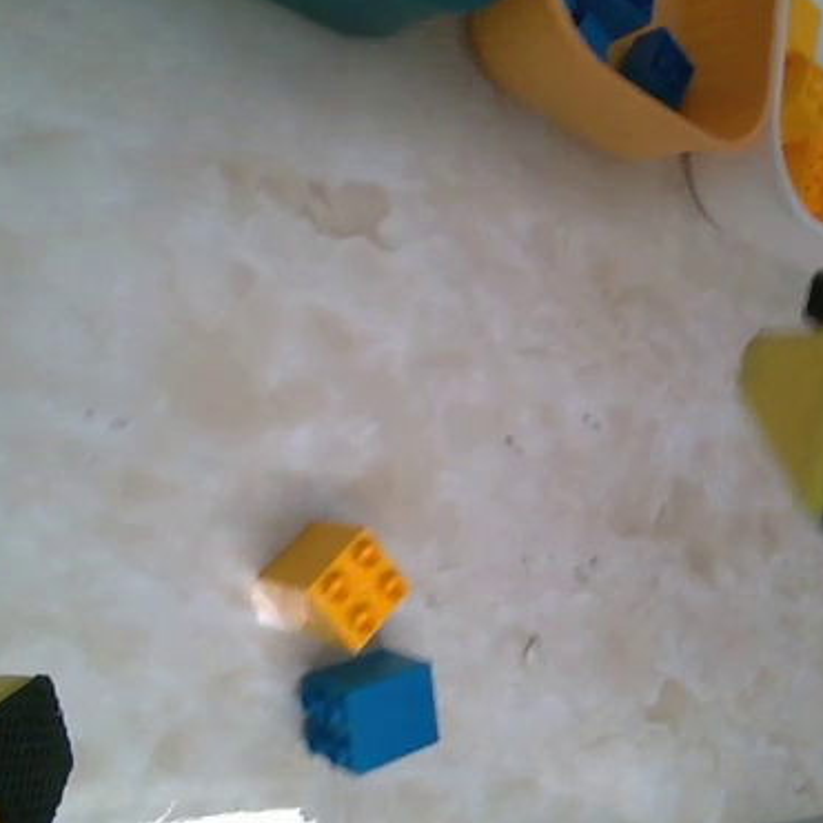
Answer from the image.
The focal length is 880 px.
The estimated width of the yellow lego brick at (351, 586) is 4.6 cm.
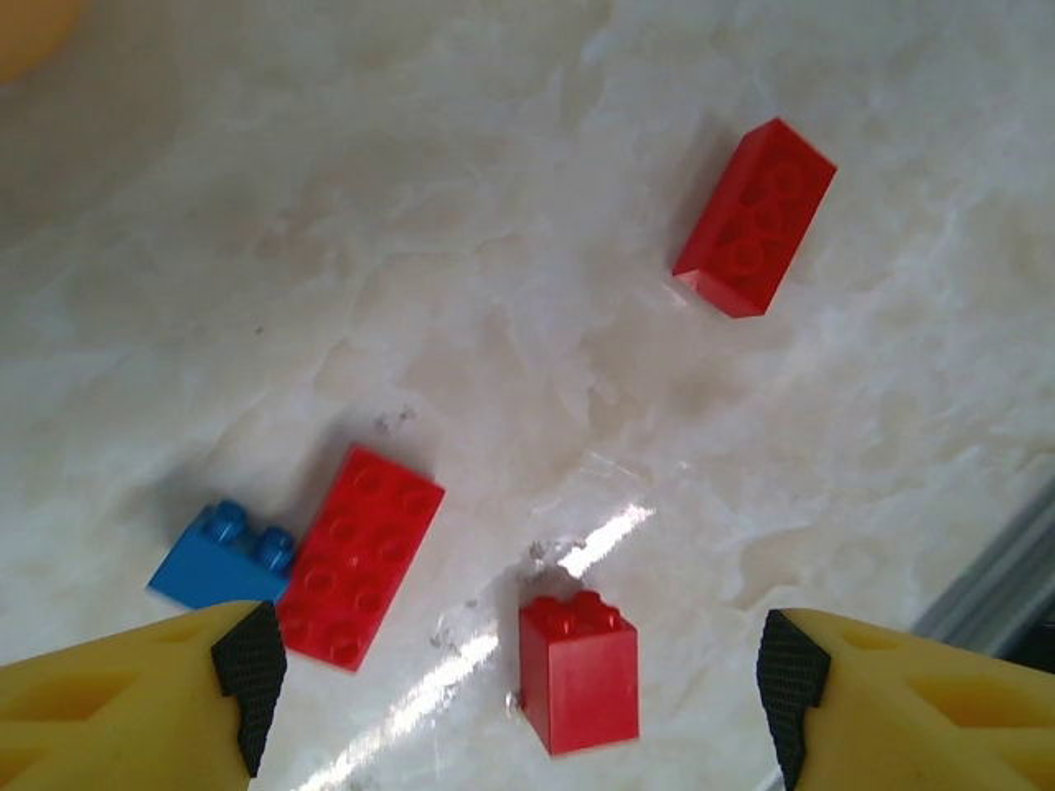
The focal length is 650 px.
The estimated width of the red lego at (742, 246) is 3.5 cm.
